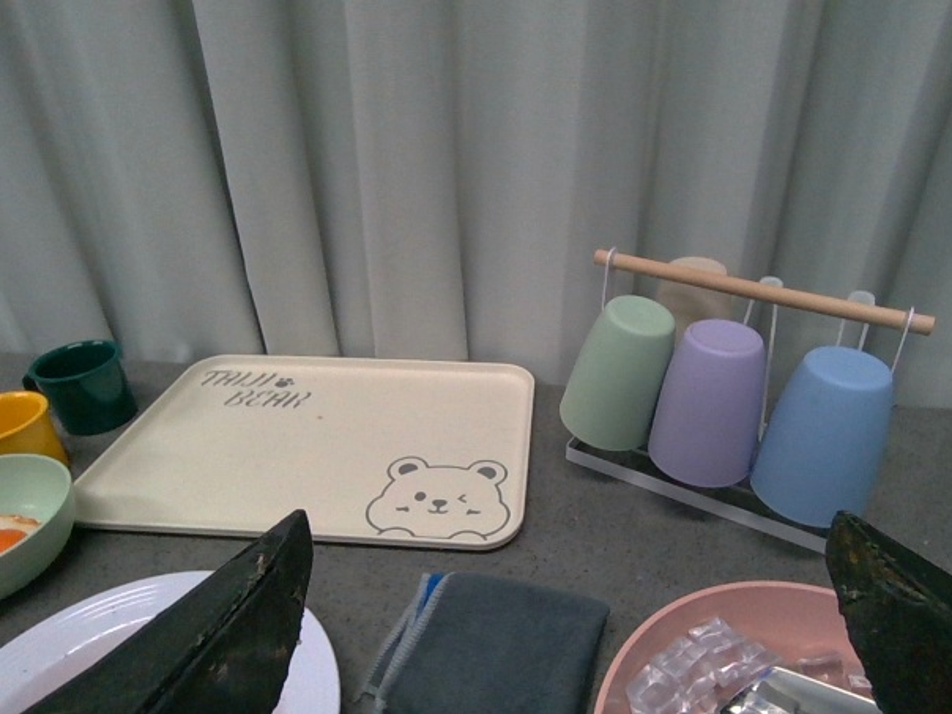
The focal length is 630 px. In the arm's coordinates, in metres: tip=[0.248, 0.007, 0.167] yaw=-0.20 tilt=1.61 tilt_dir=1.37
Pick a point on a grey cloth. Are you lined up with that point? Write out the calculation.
Grey cloth: pixel (495, 653)
Spot straight below the gripper: below the image
Gap right in the image: about -0.021 m
Gap up in the image: about 0.180 m
Image right, in the arm's axes = (cos(yaw), sin(yaw)) = (cos(-0.20), sin(-0.20)) = (0.980, -0.199)
Image up, in the arm's axes = (-sin(yaw), cos(yaw)) = (0.199, 0.980)
Move = gap right * image right + gap up * image up = -0.021 * (0.980, -0.199) + 0.180 * (0.199, 0.980) = (0.015, 0.181) m
Target = tip + move = (0.248, 0.007) + (0.015, 0.181) = (0.263, 0.188) m
Length of the move = sqrt(0.015^2 + 0.181^2) = 0.182 m
Lined up (within 0.02 m)? 0.182 >= 0.02, so no
